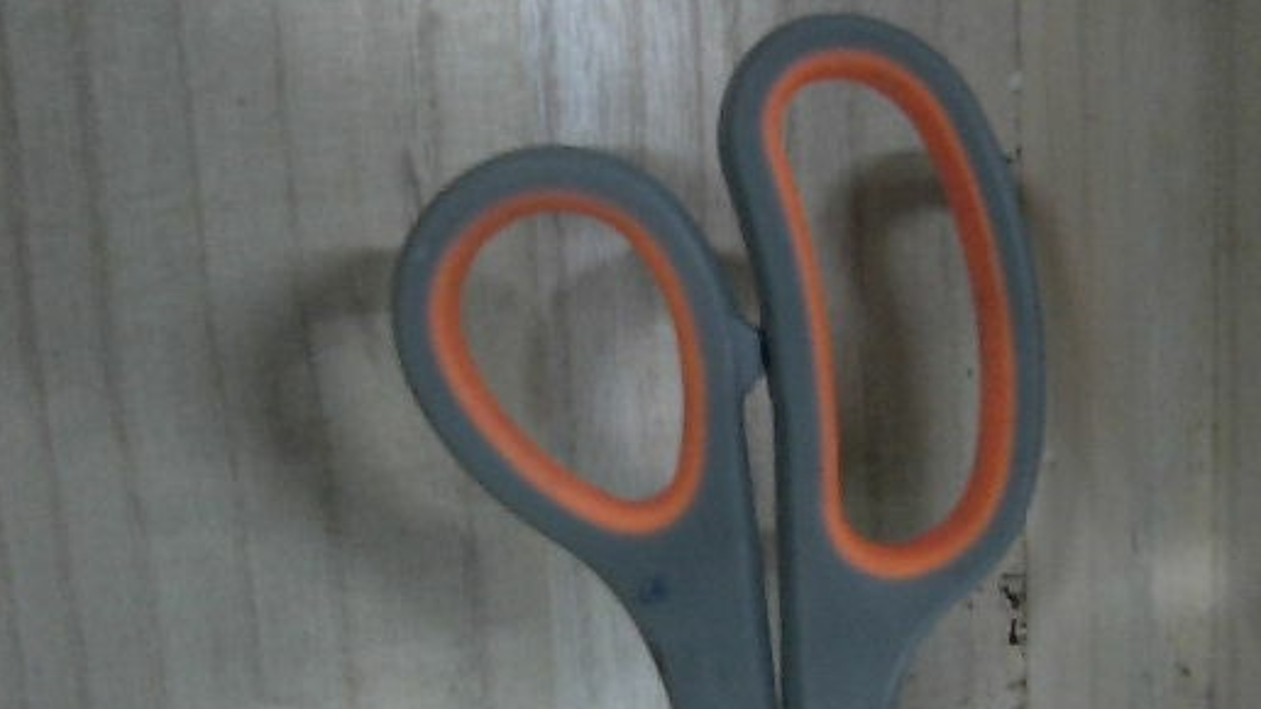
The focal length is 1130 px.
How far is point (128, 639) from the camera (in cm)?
16.5
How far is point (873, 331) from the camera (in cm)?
17.4
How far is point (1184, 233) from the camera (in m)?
0.144
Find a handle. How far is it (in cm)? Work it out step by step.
Location: (858, 597)
Edge pixels: (778, 441), (1038, 412)
Span in pixels = sqrt((1038 - 778)^2 + (441 - 412)^2) = 262 px
True span ≈ 3.4 cm
Distance from the camera = focal length * true span / span in pixels = 1130 * 3.4 / 262 = 14.7 cm
